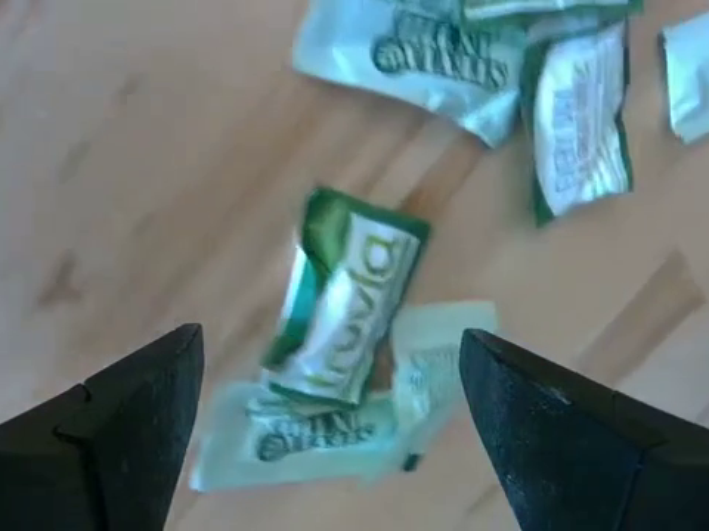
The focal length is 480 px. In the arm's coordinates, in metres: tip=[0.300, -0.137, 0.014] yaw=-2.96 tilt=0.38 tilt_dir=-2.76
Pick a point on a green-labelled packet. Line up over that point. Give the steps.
Green-labelled packet: at (362, 242)
Spot straight below the gripper: (320, 335)
Offset right in the picture ≈ 0.011 m
Offset up in the picture ≈ 0.023 m
Picture right, in the arm's axes = (cos(yaw), sin(yaw)) = (cos(-2.96), sin(-2.96)) = (-0.984, -0.181)
Picture up, in the arm's axes = (-sin(yaw), cos(yaw)) = (0.181, -0.984)
Move = offset right × picture right + offset up × picture up = 0.011 × (-0.984, -0.181) + 0.023 × (0.181, -0.984) = (-0.007, -0.025) m
Target = tip + move = (0.300, -0.137) + (-0.007, -0.025) = (0.293, -0.162) m
Length of the move = √((-0.007)² + (-0.025)²) = 0.026 m
Lined up before the move (within 0.02 m)? 0.026 ≥ 0.02, so no
